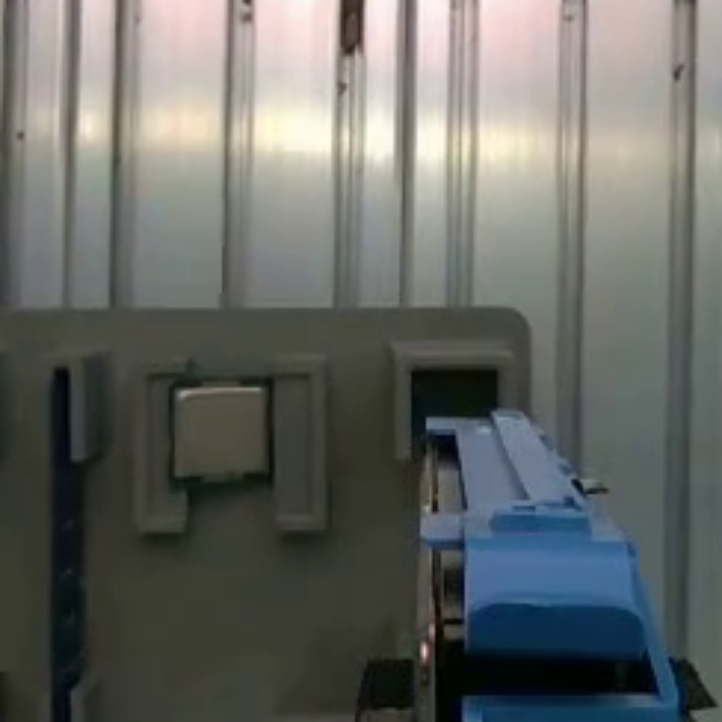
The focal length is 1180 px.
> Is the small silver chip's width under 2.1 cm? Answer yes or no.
No
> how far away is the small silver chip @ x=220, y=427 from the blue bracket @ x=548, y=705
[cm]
They're about 30.1 cm apart.
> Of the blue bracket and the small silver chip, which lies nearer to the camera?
The blue bracket is closer to the camera.
